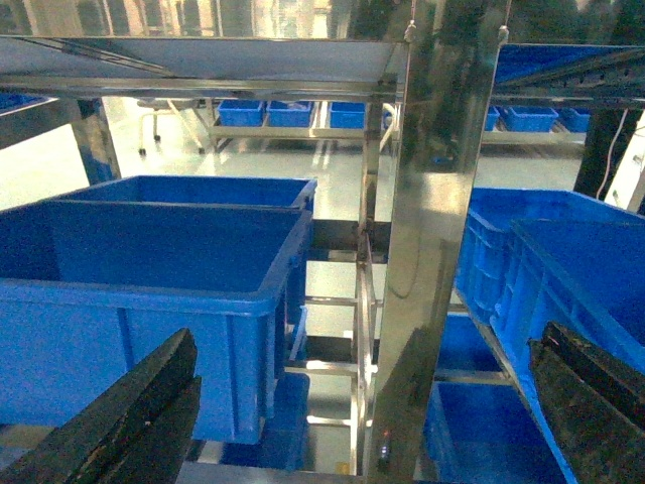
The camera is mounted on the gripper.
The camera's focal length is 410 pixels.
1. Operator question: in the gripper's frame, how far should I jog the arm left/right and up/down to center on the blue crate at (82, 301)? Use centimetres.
left 22.0, down 14.4
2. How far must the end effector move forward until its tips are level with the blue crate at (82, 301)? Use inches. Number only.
8.0
